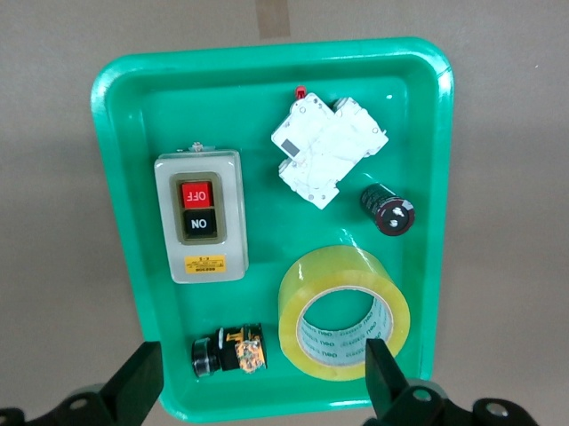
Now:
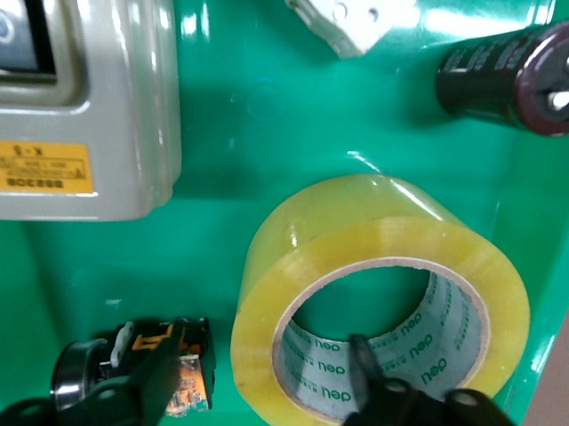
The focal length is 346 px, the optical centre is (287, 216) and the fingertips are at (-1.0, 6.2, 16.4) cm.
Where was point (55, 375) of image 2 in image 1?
[193, 355]
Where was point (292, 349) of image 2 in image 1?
[306, 334]
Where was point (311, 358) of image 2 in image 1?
[316, 339]
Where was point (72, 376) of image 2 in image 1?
[200, 355]
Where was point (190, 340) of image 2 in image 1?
[254, 334]
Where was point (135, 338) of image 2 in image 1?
[226, 335]
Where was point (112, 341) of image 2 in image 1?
[215, 337]
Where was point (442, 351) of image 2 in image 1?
[379, 328]
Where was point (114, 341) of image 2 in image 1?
[217, 337]
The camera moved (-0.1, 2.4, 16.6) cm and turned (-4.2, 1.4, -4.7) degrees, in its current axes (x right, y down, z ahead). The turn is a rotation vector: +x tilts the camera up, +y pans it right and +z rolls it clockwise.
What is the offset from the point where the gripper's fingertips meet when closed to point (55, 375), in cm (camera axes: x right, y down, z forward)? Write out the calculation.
Match in image 1: (193, 355)
Lens distortion: small
Without the rotation = (193, 355) rotated by (4.2, -1.4, 4.7) degrees = (176, 319)
Parallax in x = 176 − 55 = 121 px
Pixels from centre = 176 − 287 = -111 px
Depth = (focal length × move right − pixels from centre × move ahead) / parallax = (346 × (-0.1) − (-111) × 16.6) / 121 = (-34.6 − (-1842.6)) / 121 = 1808 / 121 = 14.9 cm
Right of the camera ≈ -10.1 cm
Down from the camera ≈ 7.0 cm
From the fingertips = (right, down, depth) − fingertips = (-10.1, 7.0, 14.9) − (-1.0, 6.2, 16.4) = (-9.1, 0.8, -1.5) cm
Between the fingers? no
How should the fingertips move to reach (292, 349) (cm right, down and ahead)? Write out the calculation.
Match in image 1: (306, 334)
Lens distortion: small
Without the rotation = (306, 334) rotated by (4.2, -1.4, 4.7) degrees = (289, 307)
Parallax in y = 307 − 349 = -42 px
Pixels from centre = 307 − 216 = 91 px
Depth = (focal length × move down − pixels from centre × move ahead) / parallax = (346 × 2.4 − 91 × 16.6) / (-42) = (830.4 − 1510.6) / (-42) = -680.2 / (-42) = 16.2 cm
Right of the camera = (x − centre x) × depth / focal length = (292 − 287) × 16.2 / 346 = 0.2 cm
Down from the camera = (y − centre y) × depth / focal length = (349 − 216) × 16.2 / 346 = 6.2 cm
From the fingertips = (right, down, depth) − fingertips = (0.2, 6.2, 16.2) − (-1.0, 6.2, 16.4) = (1.2, 0.0, -0.2) cm
Between the fingers? yes
